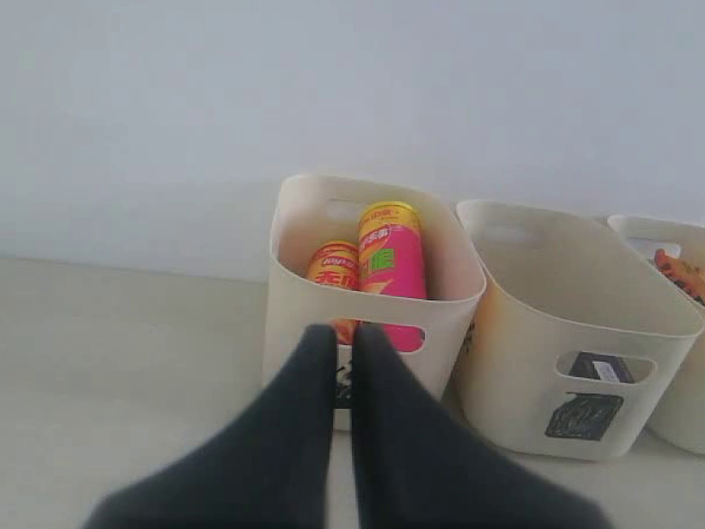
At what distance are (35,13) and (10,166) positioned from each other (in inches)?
6.42

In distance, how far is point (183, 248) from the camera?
26.03 inches

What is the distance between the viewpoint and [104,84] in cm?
57.1

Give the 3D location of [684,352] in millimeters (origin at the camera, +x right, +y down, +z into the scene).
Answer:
(253, 67, 450)

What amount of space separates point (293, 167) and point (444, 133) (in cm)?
16.6

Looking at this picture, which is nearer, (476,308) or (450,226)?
(476,308)

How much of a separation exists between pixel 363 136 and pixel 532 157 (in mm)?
187

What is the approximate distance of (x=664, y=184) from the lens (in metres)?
0.648

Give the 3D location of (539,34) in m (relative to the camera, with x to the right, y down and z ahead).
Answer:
(0.182, -0.223, 0.556)

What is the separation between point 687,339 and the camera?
43.7cm

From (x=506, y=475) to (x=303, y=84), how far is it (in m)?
0.555

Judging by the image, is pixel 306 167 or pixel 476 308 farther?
pixel 306 167

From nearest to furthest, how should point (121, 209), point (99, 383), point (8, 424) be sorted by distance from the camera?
point (8, 424) < point (99, 383) < point (121, 209)

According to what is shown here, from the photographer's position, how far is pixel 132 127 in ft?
1.948

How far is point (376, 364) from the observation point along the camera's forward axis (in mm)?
96

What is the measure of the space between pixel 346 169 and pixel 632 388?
0.343m

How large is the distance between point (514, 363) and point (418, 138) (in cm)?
26.4

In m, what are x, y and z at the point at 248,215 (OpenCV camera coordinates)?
(-0.116, -0.055, 0.645)

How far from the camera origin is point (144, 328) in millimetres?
579

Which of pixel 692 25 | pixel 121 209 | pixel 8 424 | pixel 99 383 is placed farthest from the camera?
pixel 121 209

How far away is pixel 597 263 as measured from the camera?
0.607 metres

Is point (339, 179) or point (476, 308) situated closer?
point (476, 308)

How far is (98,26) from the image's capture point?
54.4 centimetres
